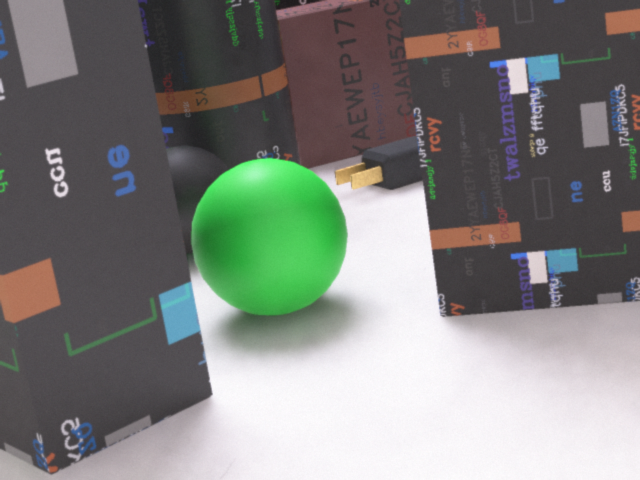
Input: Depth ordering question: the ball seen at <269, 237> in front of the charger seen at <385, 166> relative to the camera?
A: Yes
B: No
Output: A
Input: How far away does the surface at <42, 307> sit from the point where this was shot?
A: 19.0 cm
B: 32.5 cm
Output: B
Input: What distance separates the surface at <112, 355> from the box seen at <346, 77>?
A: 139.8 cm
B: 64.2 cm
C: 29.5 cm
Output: C
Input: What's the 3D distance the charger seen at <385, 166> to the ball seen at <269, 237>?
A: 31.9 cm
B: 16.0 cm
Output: B
